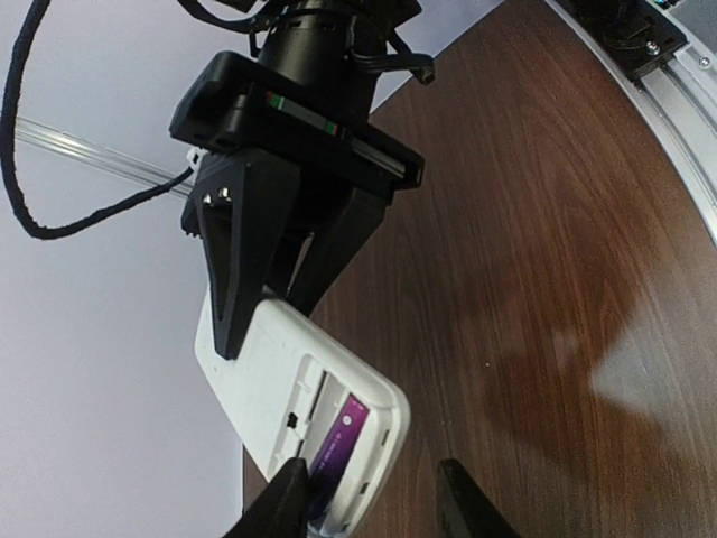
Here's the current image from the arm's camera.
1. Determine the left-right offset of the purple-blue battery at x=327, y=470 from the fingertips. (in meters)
Left: 0.012 m
